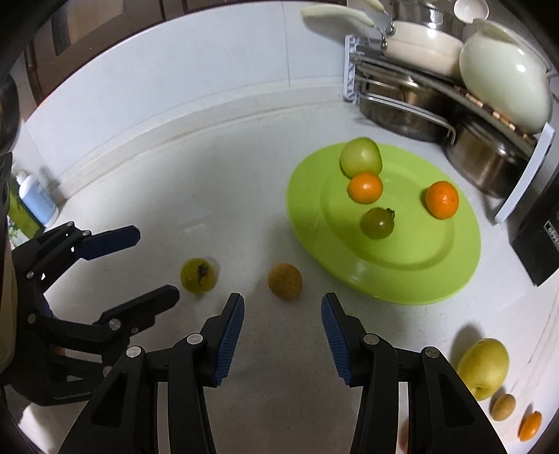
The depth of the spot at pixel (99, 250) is 5 inches.
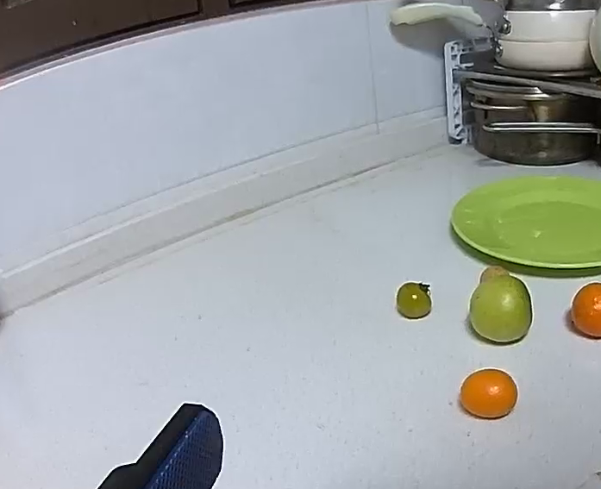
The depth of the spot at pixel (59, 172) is 23 inches.
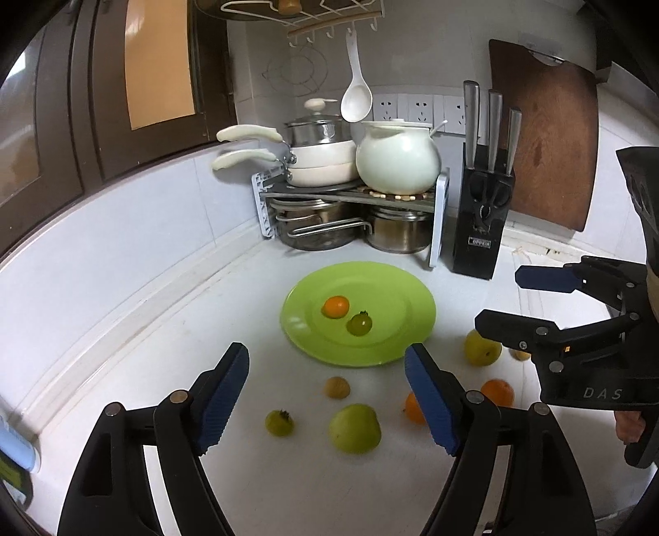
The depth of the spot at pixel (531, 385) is 9 inches.
